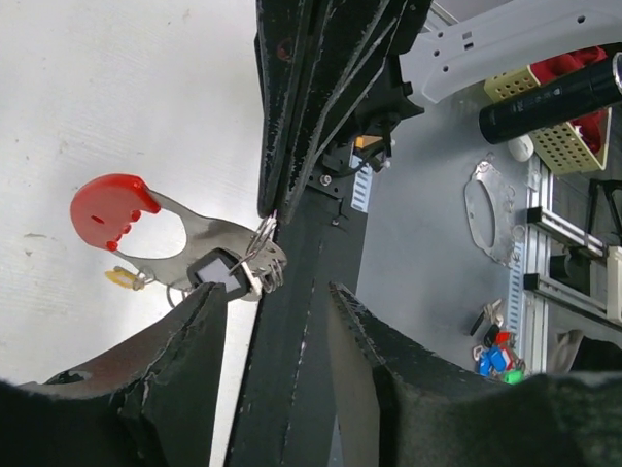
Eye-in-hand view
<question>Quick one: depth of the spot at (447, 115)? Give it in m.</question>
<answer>It's roughly 0.742m from the lens.</answer>
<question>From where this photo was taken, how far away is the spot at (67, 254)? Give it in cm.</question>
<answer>The depth is 39.0cm.</answer>
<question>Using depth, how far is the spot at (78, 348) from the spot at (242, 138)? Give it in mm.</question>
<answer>My estimate is 280mm.</answer>
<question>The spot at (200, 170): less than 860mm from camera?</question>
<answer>yes</answer>
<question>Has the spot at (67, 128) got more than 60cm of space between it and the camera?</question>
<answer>no</answer>
